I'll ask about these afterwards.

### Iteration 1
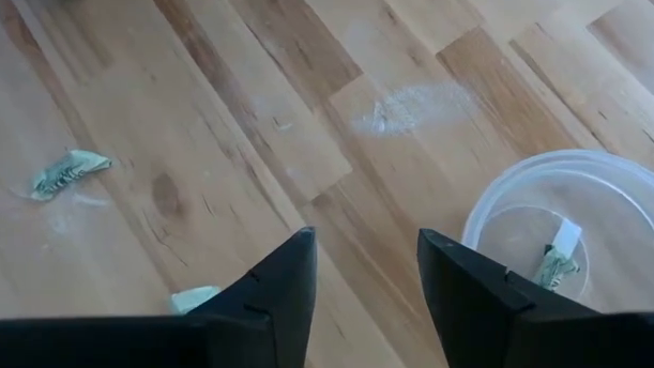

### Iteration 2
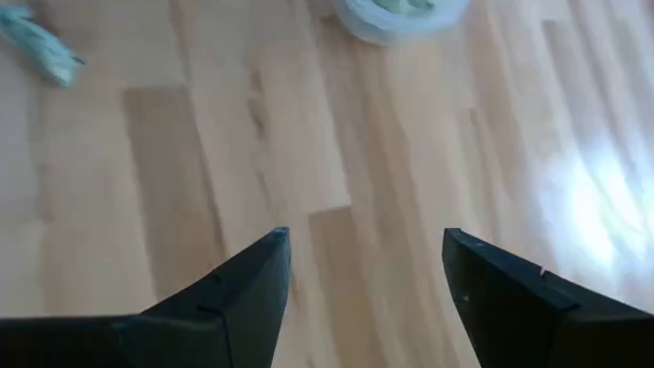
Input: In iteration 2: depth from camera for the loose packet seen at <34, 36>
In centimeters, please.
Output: 20.6
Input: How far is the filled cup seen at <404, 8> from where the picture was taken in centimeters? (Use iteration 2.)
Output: 22.8
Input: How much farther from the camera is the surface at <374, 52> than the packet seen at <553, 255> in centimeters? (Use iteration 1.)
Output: 3.4
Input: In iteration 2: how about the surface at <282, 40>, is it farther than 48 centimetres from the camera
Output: no
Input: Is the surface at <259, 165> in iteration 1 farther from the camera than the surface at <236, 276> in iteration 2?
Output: yes
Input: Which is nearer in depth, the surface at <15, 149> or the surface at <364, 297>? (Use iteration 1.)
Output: surface at <364, 297>
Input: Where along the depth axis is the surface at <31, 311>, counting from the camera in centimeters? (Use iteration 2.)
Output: 19.2
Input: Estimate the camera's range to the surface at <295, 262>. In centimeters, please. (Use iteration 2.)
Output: 23.0
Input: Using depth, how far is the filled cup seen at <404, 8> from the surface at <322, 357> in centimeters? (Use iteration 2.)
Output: 23.6
